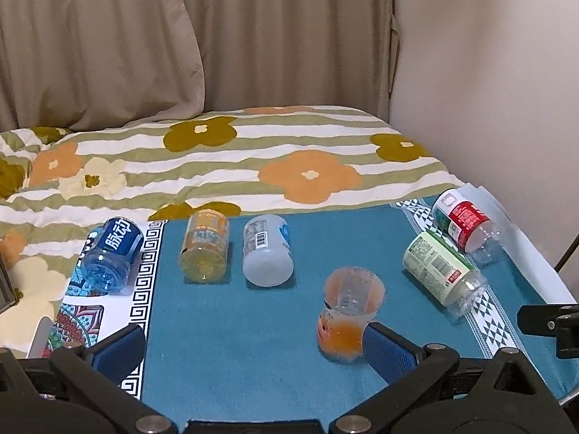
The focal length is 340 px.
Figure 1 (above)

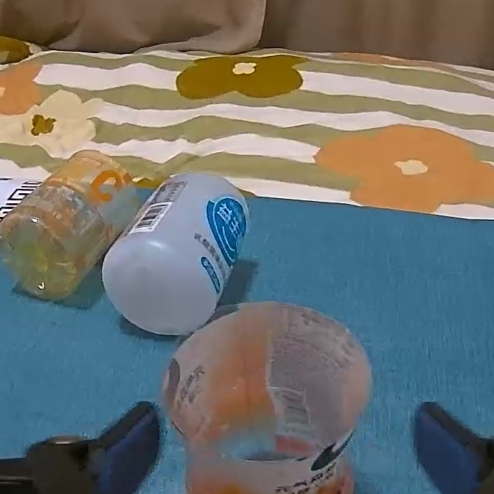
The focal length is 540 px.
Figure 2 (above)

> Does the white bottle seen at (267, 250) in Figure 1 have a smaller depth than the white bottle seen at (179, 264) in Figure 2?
no
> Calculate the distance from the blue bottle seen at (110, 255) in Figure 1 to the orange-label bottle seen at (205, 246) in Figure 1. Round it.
~5 in
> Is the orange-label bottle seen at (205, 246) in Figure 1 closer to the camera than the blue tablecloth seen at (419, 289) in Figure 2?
no
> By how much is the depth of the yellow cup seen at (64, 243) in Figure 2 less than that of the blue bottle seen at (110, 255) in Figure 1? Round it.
5 in
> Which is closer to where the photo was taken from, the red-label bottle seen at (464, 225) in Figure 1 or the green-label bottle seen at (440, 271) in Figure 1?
the green-label bottle
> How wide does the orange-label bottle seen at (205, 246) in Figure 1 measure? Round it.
~2 in
